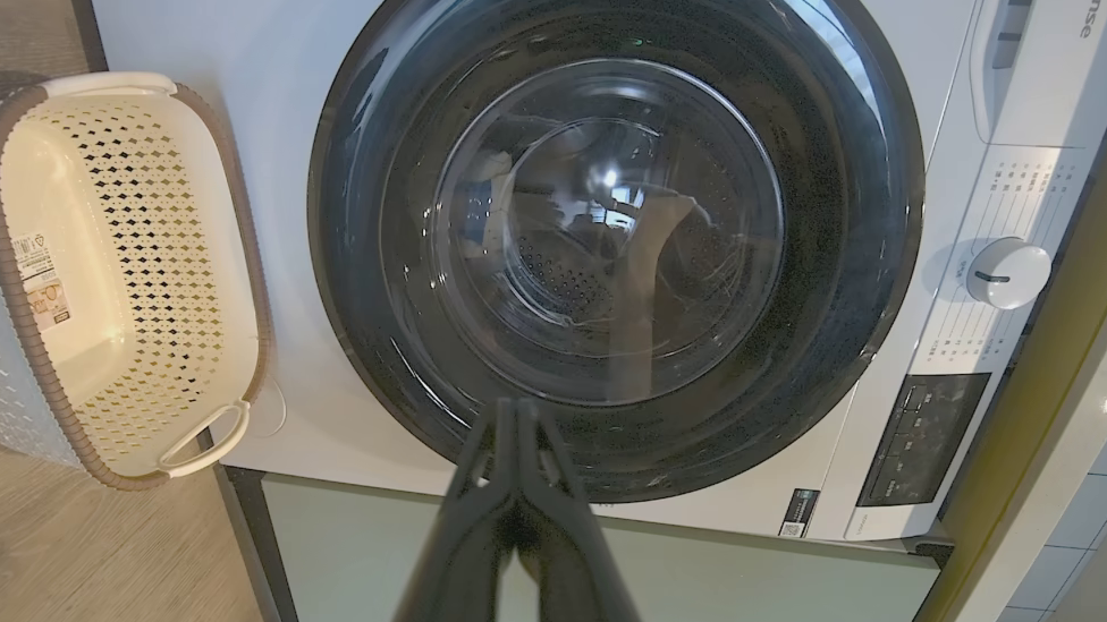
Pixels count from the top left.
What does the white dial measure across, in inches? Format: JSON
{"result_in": 2.2}
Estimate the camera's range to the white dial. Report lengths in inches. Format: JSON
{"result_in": 15.9}
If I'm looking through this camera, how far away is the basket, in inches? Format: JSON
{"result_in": 18.3}
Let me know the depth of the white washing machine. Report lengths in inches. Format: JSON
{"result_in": 17.5}
